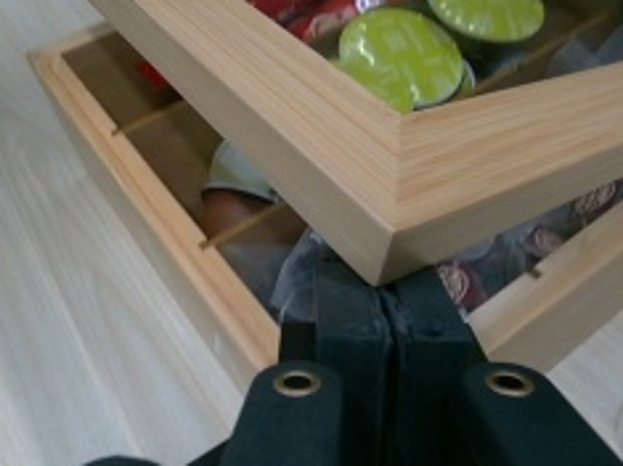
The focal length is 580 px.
Okay, pixel (242, 213) versus pixel (441, 199): which one's closer to the camera? Tell me briefly.
=> Between pixel (441, 199) and pixel (242, 213), the nearer to the camera turns out to be pixel (441, 199).
Tell me if pixel (292, 401) is nearer to the camera than 3 cm.
=> Nope.
Guess how far pixel (282, 292) is from the lens. Tell me briefly.
=> Measured from the camera, pixel (282, 292) is 17.9 cm away.
Find the depth of pixel (566, 59). Tell me briefly.
=> The range from the camera to pixel (566, 59) is 21.3 cm.
